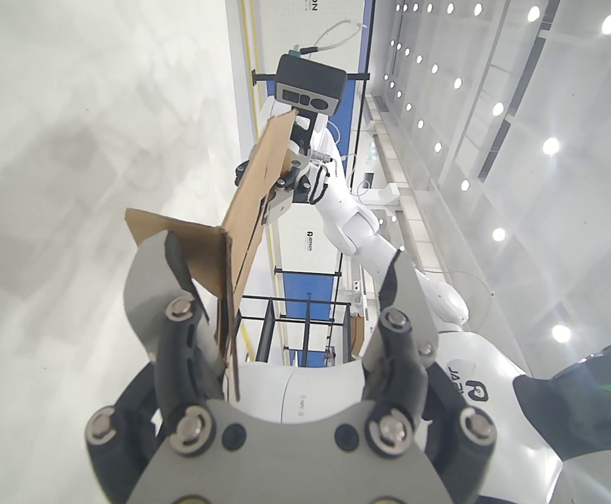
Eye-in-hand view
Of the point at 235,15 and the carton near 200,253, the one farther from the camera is the point at 235,15.
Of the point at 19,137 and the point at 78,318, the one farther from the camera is the point at 78,318.
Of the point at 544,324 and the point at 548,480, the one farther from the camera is the point at 544,324.
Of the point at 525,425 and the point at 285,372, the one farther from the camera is the point at 285,372.
